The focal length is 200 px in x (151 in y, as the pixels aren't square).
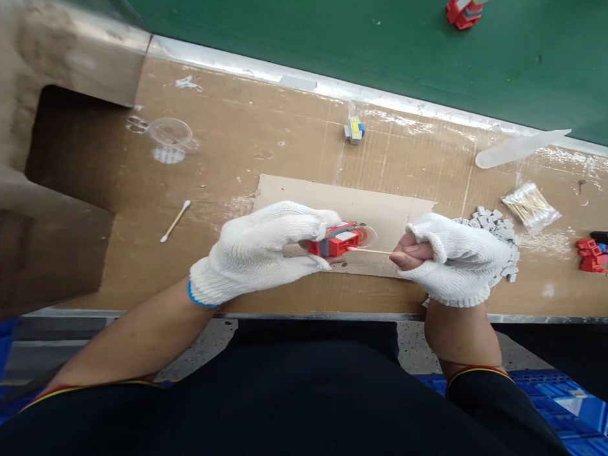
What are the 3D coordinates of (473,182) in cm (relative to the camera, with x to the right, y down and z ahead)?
(25.7, -9.3, 26.6)

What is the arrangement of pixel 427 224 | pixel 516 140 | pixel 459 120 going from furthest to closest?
1. pixel 459 120
2. pixel 516 140
3. pixel 427 224

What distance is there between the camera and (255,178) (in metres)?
0.275

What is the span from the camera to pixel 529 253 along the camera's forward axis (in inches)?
10.65

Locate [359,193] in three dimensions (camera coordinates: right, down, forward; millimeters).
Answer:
(76, -63, 270)

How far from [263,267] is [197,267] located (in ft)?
0.234

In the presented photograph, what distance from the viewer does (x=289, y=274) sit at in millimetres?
183

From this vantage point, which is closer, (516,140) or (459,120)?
(516,140)

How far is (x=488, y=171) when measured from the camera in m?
0.263

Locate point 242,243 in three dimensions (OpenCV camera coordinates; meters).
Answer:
(-0.040, 0.014, 0.150)

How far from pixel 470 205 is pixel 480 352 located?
0.867 feet

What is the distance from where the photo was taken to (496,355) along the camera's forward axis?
0.221m

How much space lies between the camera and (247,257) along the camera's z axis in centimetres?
15.6

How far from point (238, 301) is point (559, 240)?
1.760 ft

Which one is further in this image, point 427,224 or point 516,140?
point 516,140

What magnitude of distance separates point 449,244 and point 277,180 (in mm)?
219

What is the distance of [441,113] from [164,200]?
40.2 cm

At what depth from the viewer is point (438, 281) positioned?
137mm

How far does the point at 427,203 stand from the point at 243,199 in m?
0.250

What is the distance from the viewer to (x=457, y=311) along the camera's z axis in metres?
0.191

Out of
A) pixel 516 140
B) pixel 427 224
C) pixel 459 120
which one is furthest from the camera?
pixel 459 120

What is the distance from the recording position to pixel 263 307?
0.288m
